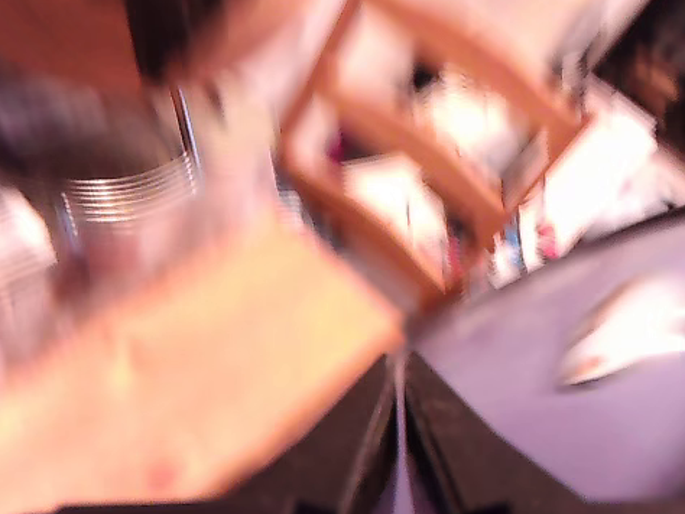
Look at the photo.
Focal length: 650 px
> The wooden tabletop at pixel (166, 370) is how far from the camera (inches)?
20.2 inches
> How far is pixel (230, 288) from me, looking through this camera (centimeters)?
58.6 centimeters
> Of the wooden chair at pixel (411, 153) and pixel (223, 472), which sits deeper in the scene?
the wooden chair at pixel (411, 153)
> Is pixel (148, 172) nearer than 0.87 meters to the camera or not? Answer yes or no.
yes
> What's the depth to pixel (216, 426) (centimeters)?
49.8 centimeters
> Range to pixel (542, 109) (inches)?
29.2 inches
